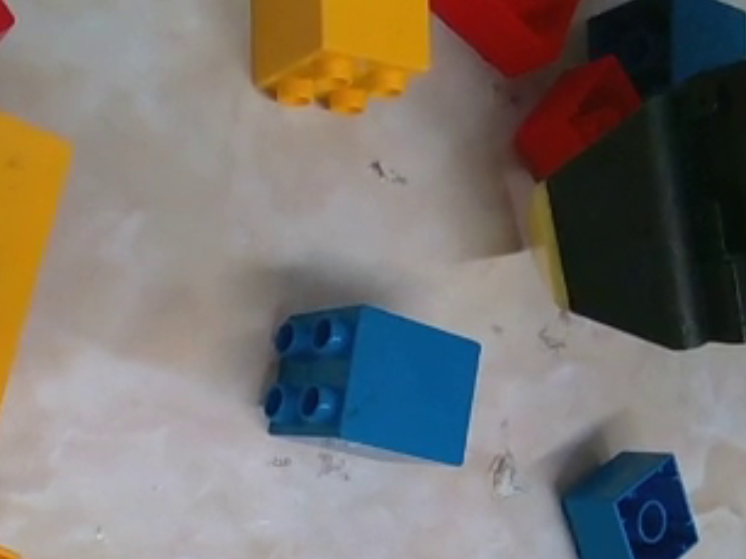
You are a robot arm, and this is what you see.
Query: Approaching the blue brick seen at column 674, row 32 to sweep it over to the blue lego seen at column 382, row 380: come at it from the right or left, in camera terms?
Result: Right
Query: In this photo, which way should my eyes move to go from the blue brick seen at column 674, row 32 to the blue lego seen at column 382, row 380, right or left?
Result: Left
Query: Cropping slivers off the image's upper edge, which object is lost sooner, the blue lego seen at column 382, row 380 or the blue brick seen at column 674, row 32?
Result: The blue brick
